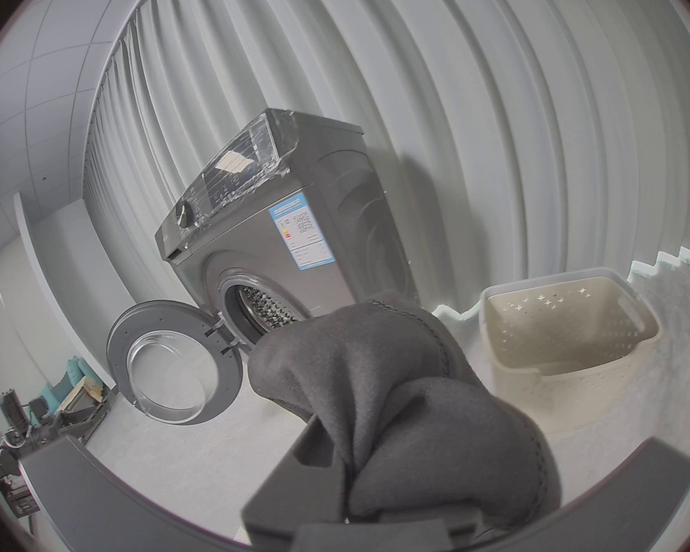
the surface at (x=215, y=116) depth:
30.4 inches
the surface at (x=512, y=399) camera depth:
12.7 inches
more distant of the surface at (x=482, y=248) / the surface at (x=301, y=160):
The surface at (x=482, y=248)
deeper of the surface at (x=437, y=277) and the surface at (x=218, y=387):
The surface at (x=437, y=277)
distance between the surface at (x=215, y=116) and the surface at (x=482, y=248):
53.4 inches
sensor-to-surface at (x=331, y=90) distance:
22.7 inches
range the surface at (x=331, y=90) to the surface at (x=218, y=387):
42.3 inches
